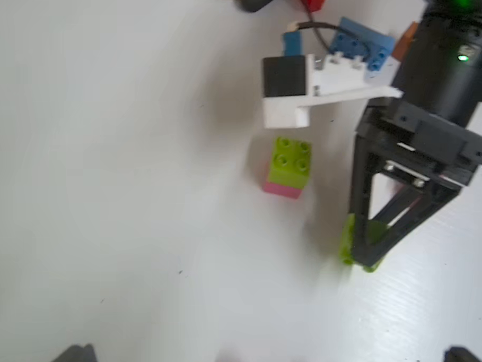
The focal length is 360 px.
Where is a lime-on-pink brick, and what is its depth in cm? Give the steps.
Pixel: (286, 167)
Opposite edges: (282, 196), (297, 140)
Apparent size = √((297 − 282)² + (196 − 140)²) = 58 px
True size ≈ 4.8 cm
Depth = focal length × true size ÷ apparent size = 360 × 4.8 ÷ 58 = 29.8 cm
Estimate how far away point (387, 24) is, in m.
0.453
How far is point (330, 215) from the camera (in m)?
0.311
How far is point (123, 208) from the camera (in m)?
0.280
